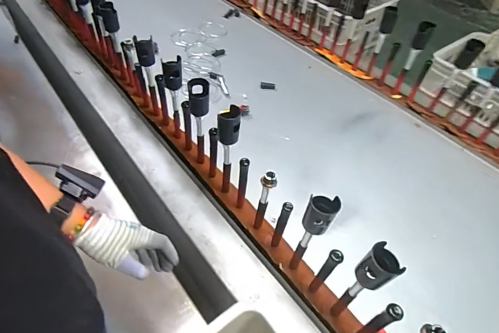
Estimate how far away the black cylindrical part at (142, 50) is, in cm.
76.2
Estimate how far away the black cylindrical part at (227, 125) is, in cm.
60.3
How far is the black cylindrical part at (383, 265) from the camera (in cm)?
42.9
